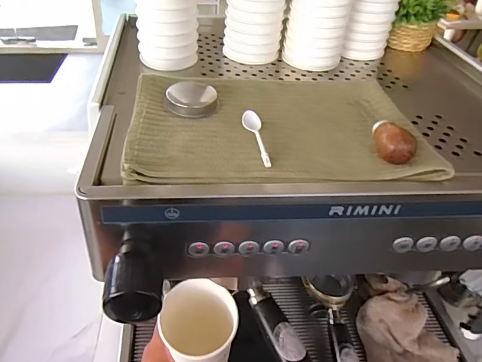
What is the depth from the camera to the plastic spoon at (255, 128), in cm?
38.9
